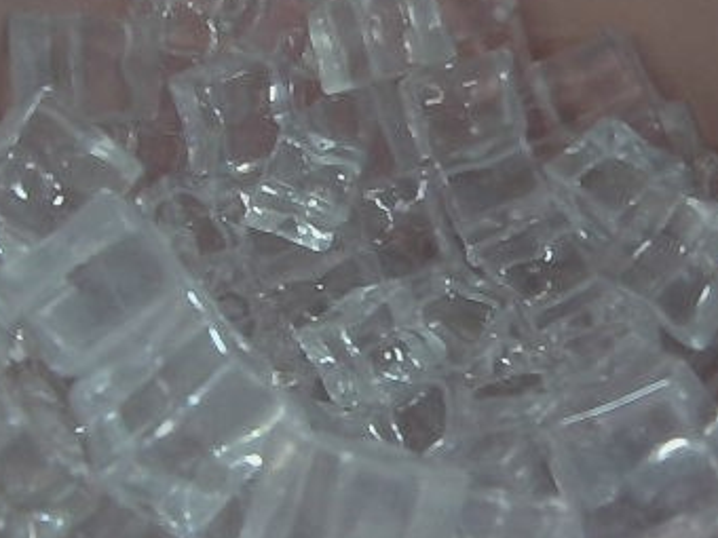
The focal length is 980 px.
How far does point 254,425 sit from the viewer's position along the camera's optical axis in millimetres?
147

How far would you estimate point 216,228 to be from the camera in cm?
20.4

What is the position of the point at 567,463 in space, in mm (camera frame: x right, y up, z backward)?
(32, -30, -154)

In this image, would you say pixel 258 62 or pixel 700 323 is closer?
pixel 700 323

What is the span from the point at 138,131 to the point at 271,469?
3.67 inches

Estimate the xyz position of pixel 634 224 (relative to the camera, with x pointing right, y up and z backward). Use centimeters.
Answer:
(5.6, 0.9, -19.9)

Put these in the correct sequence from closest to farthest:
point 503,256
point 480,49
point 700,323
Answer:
point 700,323 < point 503,256 < point 480,49

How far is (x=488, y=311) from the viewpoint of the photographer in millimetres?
200

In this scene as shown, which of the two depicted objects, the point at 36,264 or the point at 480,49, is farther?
the point at 480,49

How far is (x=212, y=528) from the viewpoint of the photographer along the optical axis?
0.466 feet

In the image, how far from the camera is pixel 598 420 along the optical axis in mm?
153

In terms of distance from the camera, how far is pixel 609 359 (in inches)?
7.13

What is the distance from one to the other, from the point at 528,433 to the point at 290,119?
0.087 m

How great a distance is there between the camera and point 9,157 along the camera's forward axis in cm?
16.6

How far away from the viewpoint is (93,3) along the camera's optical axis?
20.9cm

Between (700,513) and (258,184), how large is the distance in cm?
10.8

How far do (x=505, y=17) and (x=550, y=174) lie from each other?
4.4cm

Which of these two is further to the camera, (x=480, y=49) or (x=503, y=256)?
(x=480, y=49)

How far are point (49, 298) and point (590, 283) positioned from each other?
0.337 feet

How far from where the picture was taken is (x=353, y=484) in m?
0.143

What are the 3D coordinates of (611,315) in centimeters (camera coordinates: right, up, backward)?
(4.9, -0.9, -18.9)

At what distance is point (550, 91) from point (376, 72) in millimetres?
42

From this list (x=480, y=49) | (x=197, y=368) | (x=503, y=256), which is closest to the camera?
(x=197, y=368)
